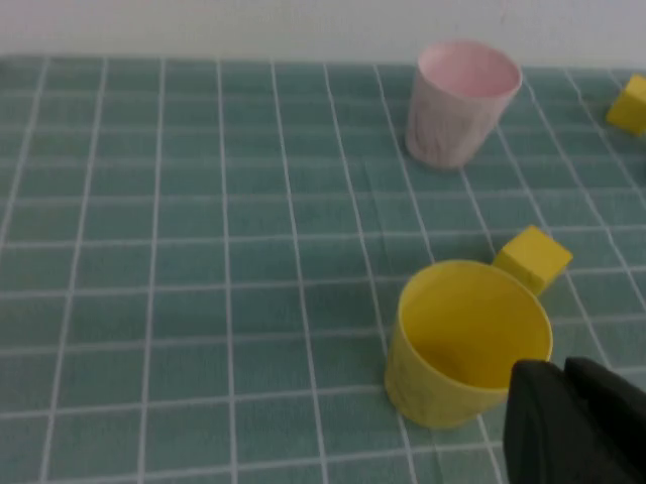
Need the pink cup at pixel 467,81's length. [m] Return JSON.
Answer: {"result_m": 0.10}
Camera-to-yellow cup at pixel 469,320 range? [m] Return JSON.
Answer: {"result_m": 0.37}
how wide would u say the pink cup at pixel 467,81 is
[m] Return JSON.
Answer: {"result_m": 0.07}
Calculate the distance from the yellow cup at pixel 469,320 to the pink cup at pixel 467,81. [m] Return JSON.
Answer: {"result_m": 0.23}
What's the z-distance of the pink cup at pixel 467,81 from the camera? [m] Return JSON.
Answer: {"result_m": 0.51}
